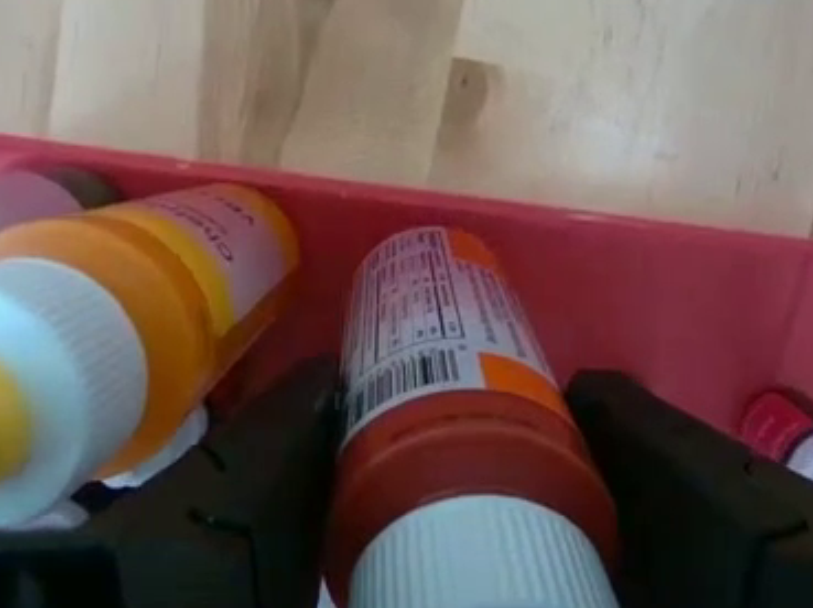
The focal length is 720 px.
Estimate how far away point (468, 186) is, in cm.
16.2
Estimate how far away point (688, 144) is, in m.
0.156
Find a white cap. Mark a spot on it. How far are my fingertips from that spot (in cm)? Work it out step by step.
Where the fingertips would meet: at (460, 392), depth ≈ 11.0 cm
White cap: at (479, 576), depth ≈ 6.3 cm
Forward = object depth - fingertip depth = 6.3 - 11.0 = -4.7 cm
Right of the fingertips ≈ -0.3 cm
Down from the fingertips ≈ 0.8 cm
Total distance = sqrt(forward^2 + right^2 + down^2) = sqrt((-4.7)^2 + (-0.3)^2 + 0.8^2) = 4.8 cm
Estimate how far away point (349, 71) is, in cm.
15.9
